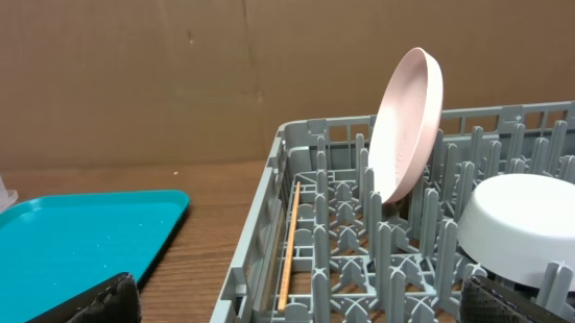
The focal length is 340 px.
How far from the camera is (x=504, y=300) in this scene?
74mm

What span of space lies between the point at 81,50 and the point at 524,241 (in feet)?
2.311

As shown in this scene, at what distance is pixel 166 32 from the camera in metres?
0.578

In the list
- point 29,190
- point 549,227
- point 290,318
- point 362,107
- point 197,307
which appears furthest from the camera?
point 29,190

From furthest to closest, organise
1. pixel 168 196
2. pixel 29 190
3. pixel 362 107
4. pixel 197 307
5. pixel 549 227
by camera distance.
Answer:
pixel 29 190, pixel 362 107, pixel 168 196, pixel 197 307, pixel 549 227

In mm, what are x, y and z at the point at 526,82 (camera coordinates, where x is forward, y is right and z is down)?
(533, 387, -128)

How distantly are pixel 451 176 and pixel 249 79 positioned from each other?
361 mm

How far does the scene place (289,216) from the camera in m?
0.434

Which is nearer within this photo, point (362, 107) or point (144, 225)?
point (144, 225)

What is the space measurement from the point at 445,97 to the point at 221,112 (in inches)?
15.37

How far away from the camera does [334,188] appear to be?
0.486 metres

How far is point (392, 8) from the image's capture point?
1.690ft

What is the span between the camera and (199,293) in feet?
1.154

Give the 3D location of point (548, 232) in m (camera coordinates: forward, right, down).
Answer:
(0.237, 0.190, 0.052)

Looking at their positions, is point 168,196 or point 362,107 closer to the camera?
point 168,196

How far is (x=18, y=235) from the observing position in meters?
0.493

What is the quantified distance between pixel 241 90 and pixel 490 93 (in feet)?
1.380

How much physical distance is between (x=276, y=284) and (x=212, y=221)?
0.185 m

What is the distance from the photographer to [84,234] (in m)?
0.476

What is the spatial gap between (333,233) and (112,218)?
33.6cm

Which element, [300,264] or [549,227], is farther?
[300,264]

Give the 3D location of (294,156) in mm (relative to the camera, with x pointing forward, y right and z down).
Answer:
(522, 12, -7)

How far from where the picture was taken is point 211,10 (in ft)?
1.813
